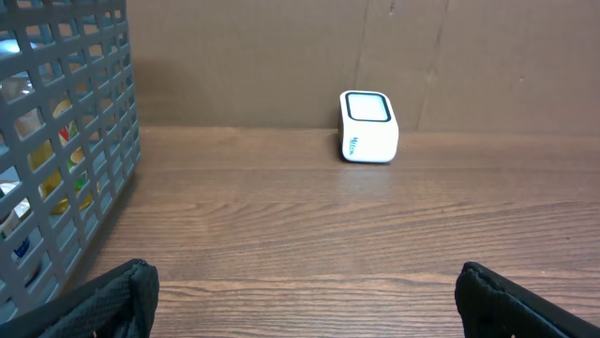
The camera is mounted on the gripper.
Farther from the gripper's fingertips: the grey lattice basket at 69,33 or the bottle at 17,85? the grey lattice basket
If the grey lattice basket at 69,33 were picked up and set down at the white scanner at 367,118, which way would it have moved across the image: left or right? right
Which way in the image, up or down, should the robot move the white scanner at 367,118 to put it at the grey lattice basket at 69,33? up
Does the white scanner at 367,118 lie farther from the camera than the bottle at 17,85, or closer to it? farther
